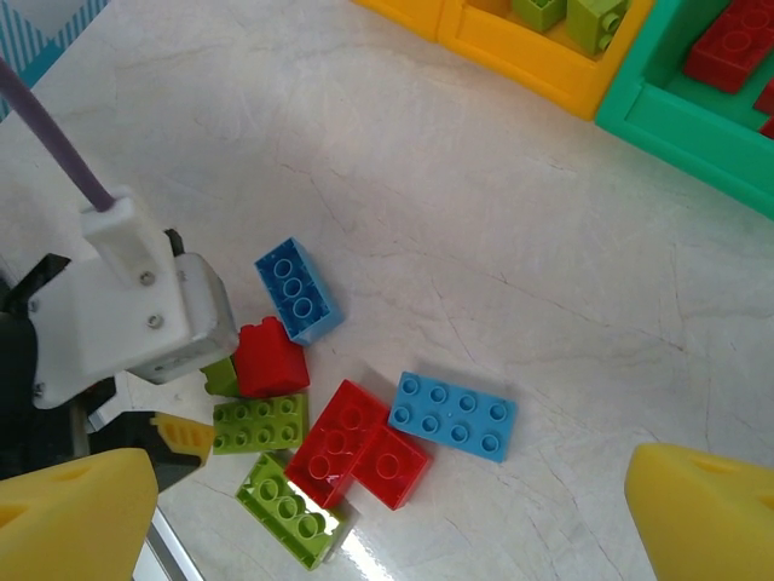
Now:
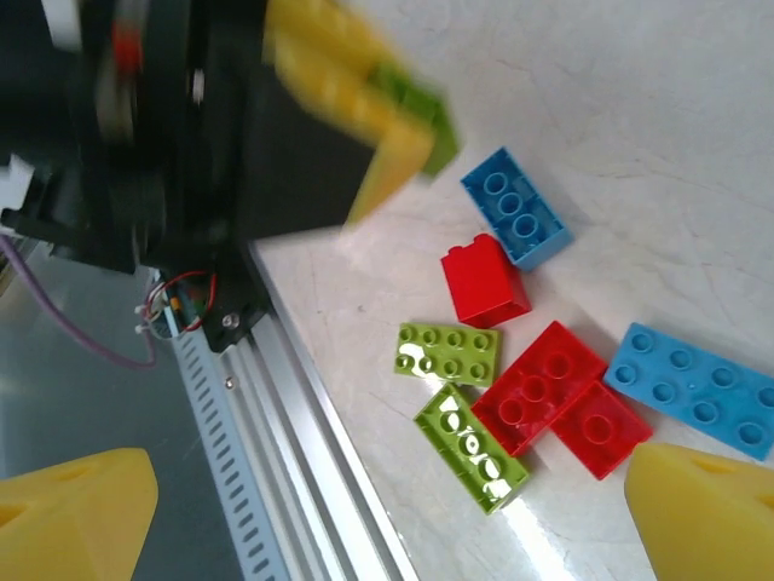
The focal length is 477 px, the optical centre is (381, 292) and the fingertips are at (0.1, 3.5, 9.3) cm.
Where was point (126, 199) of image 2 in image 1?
out of view
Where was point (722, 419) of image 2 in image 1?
[471, 436]
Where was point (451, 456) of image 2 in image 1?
[274, 523]
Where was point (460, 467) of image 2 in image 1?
[282, 532]
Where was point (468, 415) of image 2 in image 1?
[284, 479]
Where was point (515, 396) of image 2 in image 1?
[320, 452]
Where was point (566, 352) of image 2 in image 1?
[357, 405]
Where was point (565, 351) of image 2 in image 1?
[356, 404]
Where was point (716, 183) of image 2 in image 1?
[449, 256]
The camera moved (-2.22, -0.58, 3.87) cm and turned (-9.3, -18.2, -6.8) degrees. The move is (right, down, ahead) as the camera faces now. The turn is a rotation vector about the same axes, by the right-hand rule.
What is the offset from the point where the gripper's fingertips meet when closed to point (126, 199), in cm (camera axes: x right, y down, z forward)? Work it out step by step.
Same point in image 1: out of view, so can't triangulate
Depth ≈ 11.4 cm
Right of the camera = (x − centre x) × depth ÷ focal length = (126 − 381) × 11.4 ÷ 477 = -6.1 cm
Down from the camera = (y − centre y) × depth ÷ focal length = (199 − 292) × 11.4 ÷ 477 = -2.2 cm
Offset = (right, down, depth) − fingertips = (-6.1, -2.2, 11.4) − (0.1, 3.5, 9.3) = (-6.2, -5.7, 2.1) cm
Between the fingers? no
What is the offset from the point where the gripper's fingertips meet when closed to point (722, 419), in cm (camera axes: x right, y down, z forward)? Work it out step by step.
Same point in image 1: (471, 436)
Lens distortion: small
Without the rotation = (471, 436) rotated by (9.3, 18.2, 6.8) degrees = (621, 385)
Disparity in x = 621 − 722 = -101 px
Pixels from centre = 621 − 381 = 240 px
Depth = (focal length × move right − pixels from centre × move ahead) ÷ disparity = (477 × (-2.22) − 240 × 3.87) ÷ (-101) = (-1058.94 − 928.8) ÷ (-101) = -1987.74 ÷ (-101) = 19.7 cm
Right of the camera ≈ 14.3 cm
Down from the camera ≈ 5.3 cm
Offset = (right, down, depth) − fingertips = (14.3, 5.3, 19.7) − (0.1, 3.5, 9.3) = (14.2, 1.8, 10.4) cm
Between the fingers? no
